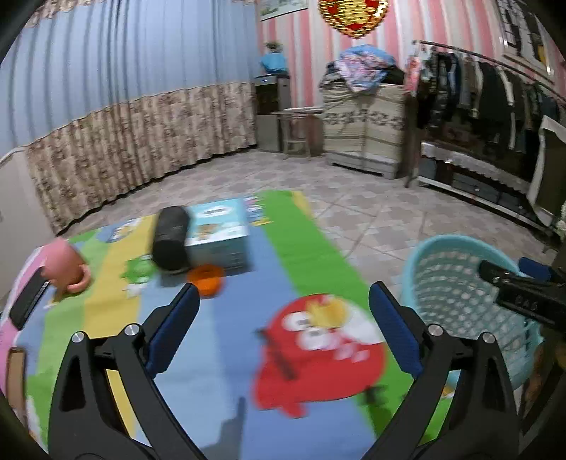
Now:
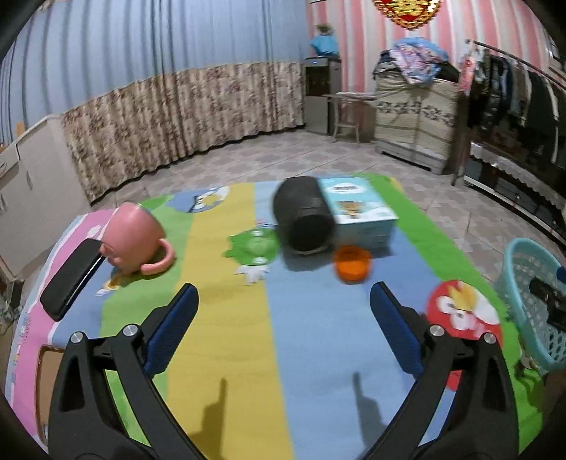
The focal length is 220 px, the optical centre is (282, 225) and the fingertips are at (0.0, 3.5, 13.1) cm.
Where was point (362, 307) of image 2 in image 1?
[205, 319]
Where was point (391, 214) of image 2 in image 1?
[240, 232]
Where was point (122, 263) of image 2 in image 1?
[57, 285]
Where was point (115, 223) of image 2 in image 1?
[50, 254]
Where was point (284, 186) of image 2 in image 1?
[161, 215]
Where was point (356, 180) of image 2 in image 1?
[232, 201]
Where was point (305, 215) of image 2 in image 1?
[157, 240]
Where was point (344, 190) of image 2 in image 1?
[213, 213]
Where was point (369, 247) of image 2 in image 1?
[226, 264]
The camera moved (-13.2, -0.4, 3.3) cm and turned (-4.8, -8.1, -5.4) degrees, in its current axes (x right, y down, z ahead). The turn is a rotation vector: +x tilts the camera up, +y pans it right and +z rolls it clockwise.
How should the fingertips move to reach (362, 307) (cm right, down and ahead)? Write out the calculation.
Same point in image 1: (205, 319)
Lens distortion: too large to triangulate
Depth by eye ≈ 18.5 cm
Right of the camera ≈ 7.5 cm
Down from the camera ≈ 7.7 cm
Offset = (right, down, depth) - fingertips = (7.5, 7.7, 18.5) - (0.0, 3.5, 13.1) = (7.5, 4.2, 5.4) cm
Between the fingers? no
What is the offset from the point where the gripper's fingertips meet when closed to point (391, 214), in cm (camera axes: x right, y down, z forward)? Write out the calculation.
Same point in image 1: (240, 232)
Lens distortion: too large to triangulate
Depth by eye ≈ 22.4 cm
Right of the camera ≈ 12.2 cm
Down from the camera ≈ -1.1 cm
Offset = (right, down, depth) - fingertips = (12.2, -1.1, 22.4) - (0.0, 3.5, 13.1) = (12.2, -4.6, 9.3) cm
Between the fingers? no
